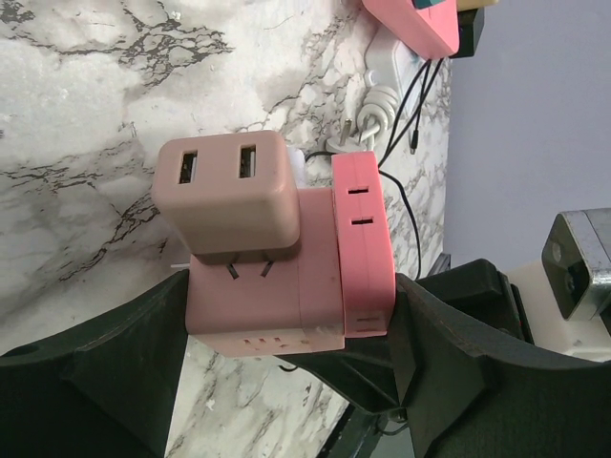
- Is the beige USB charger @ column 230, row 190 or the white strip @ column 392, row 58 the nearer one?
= beige USB charger
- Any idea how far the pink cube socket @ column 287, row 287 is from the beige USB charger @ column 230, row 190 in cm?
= 4.4
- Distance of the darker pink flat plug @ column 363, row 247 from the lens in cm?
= 12.5
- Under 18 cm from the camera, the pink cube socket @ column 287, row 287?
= Yes
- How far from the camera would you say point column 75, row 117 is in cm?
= 14.3
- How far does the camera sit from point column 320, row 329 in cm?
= 13.4
